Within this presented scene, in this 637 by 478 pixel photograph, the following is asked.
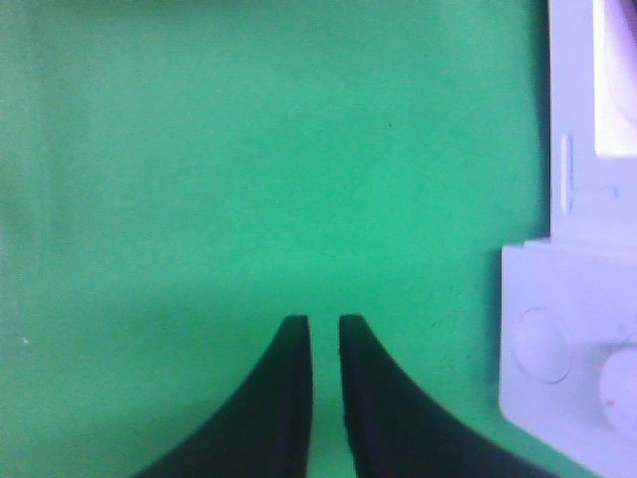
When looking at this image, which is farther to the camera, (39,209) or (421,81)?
(421,81)

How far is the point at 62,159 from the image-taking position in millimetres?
197

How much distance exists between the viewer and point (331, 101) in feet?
0.783

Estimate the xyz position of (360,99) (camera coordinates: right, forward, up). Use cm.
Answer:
(2.0, 24.4, 6.0)

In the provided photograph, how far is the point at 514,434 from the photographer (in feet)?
0.998

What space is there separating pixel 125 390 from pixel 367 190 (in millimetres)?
143

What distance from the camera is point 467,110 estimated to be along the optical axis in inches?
10.67

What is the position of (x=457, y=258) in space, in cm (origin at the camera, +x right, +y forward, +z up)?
(7.7, 27.7, -2.1)

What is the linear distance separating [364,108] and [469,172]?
0.240 feet

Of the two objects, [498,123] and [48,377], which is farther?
[498,123]

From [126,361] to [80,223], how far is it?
6.2 centimetres

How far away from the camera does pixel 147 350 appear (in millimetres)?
216

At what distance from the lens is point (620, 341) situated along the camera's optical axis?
0.201m

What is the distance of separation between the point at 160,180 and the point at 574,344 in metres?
0.193

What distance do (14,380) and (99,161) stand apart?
0.092 metres

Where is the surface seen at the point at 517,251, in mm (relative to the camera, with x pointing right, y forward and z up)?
(98, 248, -15)

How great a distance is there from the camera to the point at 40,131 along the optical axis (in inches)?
7.62

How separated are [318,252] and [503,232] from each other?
11.5 cm

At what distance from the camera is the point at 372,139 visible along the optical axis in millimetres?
249

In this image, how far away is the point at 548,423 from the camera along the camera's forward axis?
0.763ft

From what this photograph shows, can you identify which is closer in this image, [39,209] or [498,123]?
[39,209]
